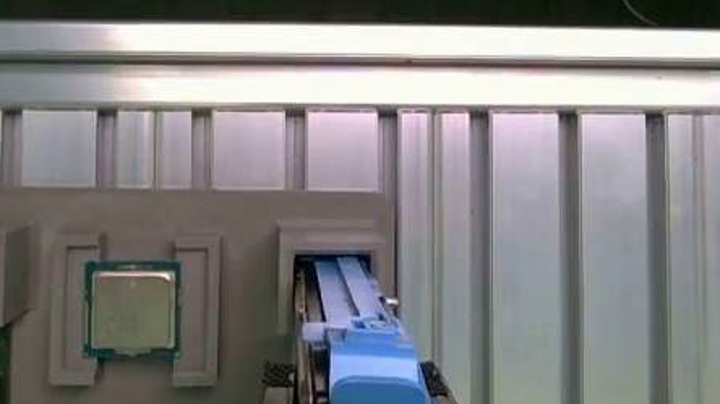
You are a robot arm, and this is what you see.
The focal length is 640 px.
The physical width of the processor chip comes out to 3.6 cm.
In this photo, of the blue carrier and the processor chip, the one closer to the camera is the blue carrier.
